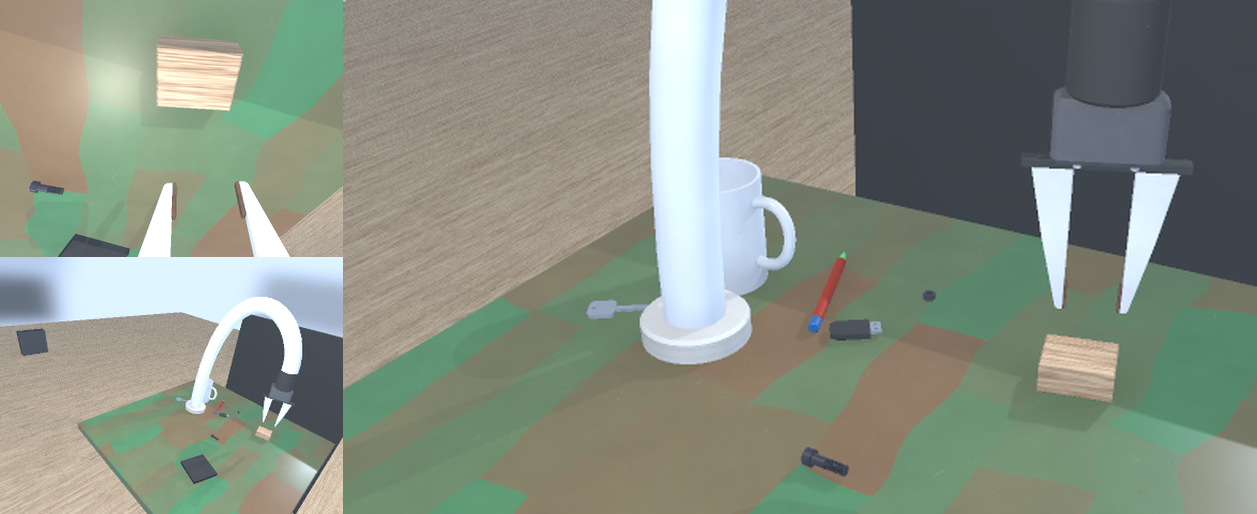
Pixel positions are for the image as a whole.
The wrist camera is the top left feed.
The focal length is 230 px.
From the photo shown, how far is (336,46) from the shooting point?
0.162 m

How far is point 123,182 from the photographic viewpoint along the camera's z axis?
26.0cm

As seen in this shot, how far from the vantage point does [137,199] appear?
0.279m

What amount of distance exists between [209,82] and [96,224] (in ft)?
0.862

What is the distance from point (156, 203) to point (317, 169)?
18.5cm

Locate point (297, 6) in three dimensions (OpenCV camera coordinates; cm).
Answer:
(7.9, -7.6, 14.9)

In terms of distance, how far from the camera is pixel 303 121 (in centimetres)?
20.1

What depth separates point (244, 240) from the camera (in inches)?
13.23

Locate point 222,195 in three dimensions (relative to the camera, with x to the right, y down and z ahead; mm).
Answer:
(60, 79, 269)

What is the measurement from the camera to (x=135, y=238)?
33.9cm

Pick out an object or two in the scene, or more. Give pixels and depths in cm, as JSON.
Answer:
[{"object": "bolt", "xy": [44, 187], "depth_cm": 25.7}, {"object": "tile", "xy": [92, 253], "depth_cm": 35.1}, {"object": "block", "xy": [196, 72], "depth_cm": 15.1}]

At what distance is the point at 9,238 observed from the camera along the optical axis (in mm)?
346

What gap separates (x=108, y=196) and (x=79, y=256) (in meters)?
0.160

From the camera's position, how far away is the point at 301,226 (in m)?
1.762

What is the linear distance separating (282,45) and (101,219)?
286 mm
